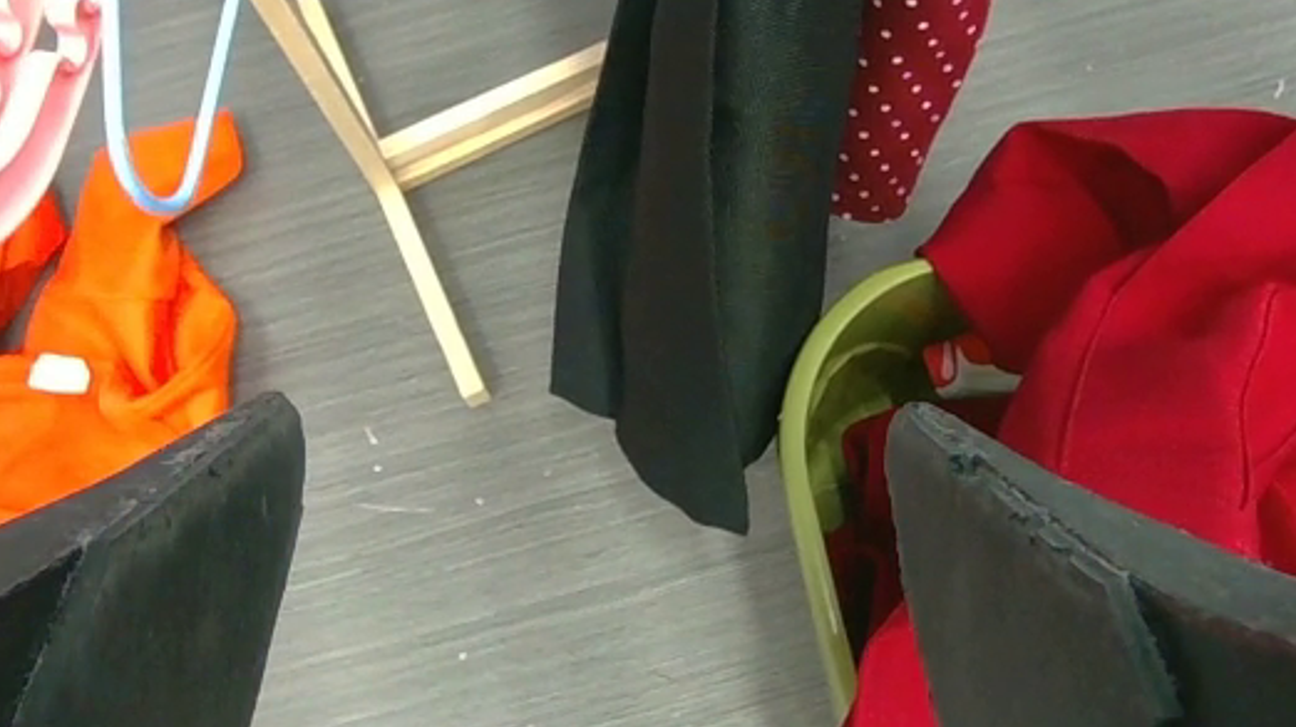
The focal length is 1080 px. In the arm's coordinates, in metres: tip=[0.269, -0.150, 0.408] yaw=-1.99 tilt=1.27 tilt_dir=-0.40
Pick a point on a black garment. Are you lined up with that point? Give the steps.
Black garment: pixel (693, 241)
Spot straight below the gripper: (651, 606)
Offset right in the picture ≈ 0.017 m
Offset up in the picture ≈ 0.069 m
Picture right, in the arm's axes = (cos(yaw), sin(yaw)) = (cos(-1.99), sin(-1.99)) = (-0.407, -0.913)
Picture up, in the arm's axes = (-sin(yaw), cos(yaw)) = (0.913, -0.407)
Move = offset right · picture right + offset up · picture up = 0.017 · (-0.407, -0.913) + 0.069 · (0.913, -0.407) = (0.056, -0.044) m
Goal = tip + move = (0.269, -0.150) + (0.056, -0.044) = (0.325, -0.194) m
Distance to move = √(0.056² + (-0.044)²) = 0.071 m
Lined up (within 0.02 m)? 0.071 ≥ 0.02, so no
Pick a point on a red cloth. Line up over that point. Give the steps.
Red cloth: pixel (1287, 308)
Spot straight below the gripper: (651, 606)
Offset right in the picture ≈ 0.184 m
Offset up in the picture ≈ 0.059 m
Picture right, in the arm's axes = (cos(yaw), sin(yaw)) = (cos(-1.99), sin(-1.99)) = (-0.407, -0.913)
Picture up, in the arm's axes = (-sin(yaw), cos(yaw)) = (0.913, -0.407)
Move = offset right · picture right + offset up · picture up = 0.184 · (-0.407, -0.913) + 0.059 · (0.913, -0.407) = (-0.021, -0.192) m
Goal = tip + move = (0.269, -0.150) + (-0.021, -0.192) = (0.248, -0.342) m
Distance to move = √((-0.021)² + (-0.192)²) = 0.193 m
Already lined up (within 0.02 m)? 0.193 ≥ 0.02, so no
